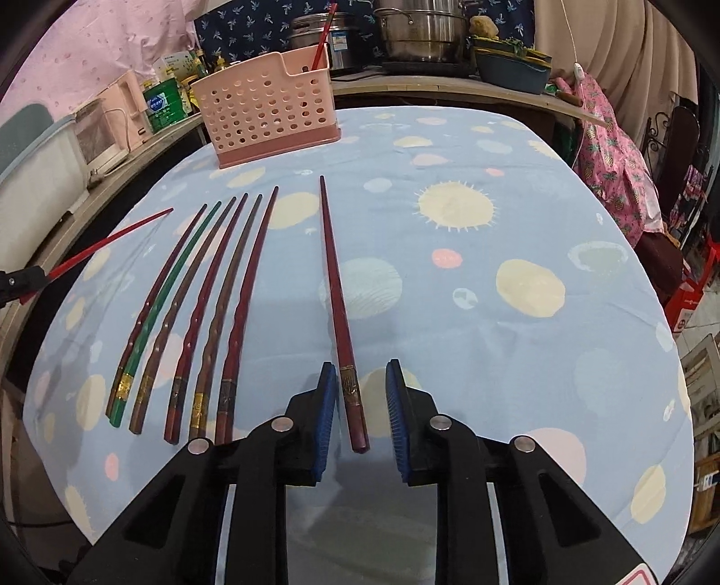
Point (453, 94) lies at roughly 498mm from the camera.
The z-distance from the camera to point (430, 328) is 140mm.
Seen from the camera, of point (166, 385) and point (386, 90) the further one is point (386, 90).
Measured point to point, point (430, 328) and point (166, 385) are 162mm apart.
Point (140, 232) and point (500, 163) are 443mm apart.
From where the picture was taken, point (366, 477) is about 100mm away.
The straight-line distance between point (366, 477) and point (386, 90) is 679mm.
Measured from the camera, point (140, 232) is 272mm away.
